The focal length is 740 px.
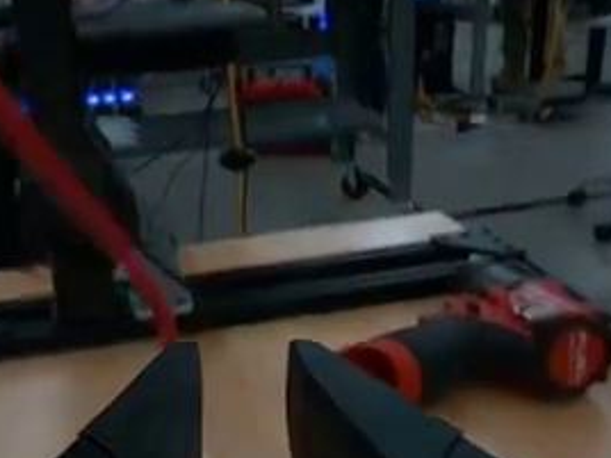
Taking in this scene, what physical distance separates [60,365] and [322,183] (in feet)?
9.134

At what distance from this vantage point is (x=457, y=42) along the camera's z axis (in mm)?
4518

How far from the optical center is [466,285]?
0.607m

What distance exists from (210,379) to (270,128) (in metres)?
2.638

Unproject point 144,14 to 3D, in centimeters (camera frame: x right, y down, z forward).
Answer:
(-21.9, -29.1, 98.8)

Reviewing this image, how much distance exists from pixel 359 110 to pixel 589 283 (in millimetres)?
1150

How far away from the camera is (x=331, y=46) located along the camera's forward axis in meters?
3.229

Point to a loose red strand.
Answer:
(7, 103)

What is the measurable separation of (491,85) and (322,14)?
4.908 feet

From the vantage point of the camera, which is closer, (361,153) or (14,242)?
(14,242)

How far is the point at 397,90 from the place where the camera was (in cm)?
268.7

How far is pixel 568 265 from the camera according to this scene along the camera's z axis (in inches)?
101.69

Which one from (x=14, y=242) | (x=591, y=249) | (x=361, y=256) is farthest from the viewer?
(x=591, y=249)

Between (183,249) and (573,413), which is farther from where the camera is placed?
(183,249)

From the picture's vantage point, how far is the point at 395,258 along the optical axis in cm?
68.8

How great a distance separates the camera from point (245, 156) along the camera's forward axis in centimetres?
127.1

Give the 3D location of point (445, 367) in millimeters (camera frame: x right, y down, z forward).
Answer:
(86, 89, 493)

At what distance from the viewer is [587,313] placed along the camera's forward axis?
0.505 m
